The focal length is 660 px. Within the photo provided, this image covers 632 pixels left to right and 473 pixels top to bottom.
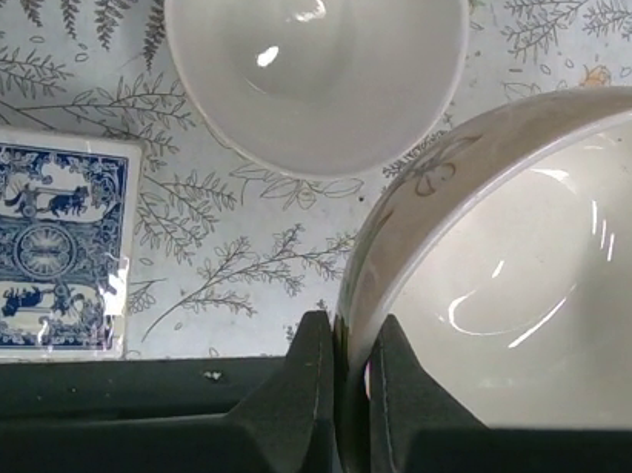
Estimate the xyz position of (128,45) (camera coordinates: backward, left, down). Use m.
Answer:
(-0.276, 0.076, -0.078)

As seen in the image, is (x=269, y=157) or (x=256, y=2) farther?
(x=256, y=2)

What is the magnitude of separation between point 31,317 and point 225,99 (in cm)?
11.5

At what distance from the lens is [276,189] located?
0.31 metres

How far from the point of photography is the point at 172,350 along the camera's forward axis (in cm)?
30.7

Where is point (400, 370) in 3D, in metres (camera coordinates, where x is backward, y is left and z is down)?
(-0.104, -0.014, 0.021)

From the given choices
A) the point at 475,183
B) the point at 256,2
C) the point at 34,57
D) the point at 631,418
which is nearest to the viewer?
the point at 475,183

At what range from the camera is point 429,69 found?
0.27 m

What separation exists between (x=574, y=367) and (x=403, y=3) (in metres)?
0.17

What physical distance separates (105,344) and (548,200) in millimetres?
190

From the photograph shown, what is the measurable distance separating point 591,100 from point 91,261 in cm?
21.0

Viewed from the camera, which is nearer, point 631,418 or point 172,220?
point 631,418

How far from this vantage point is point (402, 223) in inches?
4.63

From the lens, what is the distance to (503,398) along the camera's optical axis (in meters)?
0.18

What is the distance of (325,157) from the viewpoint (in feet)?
0.88

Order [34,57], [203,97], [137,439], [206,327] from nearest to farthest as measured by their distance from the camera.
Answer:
[137,439] < [203,97] < [34,57] < [206,327]

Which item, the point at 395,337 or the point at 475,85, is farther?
the point at 475,85

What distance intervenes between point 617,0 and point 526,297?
244mm

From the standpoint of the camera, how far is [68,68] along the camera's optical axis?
27.2 centimetres

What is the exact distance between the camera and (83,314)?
27.4 cm

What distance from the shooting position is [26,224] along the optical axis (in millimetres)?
261

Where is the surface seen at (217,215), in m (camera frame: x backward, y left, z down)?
(-0.301, 0.043, -0.009)
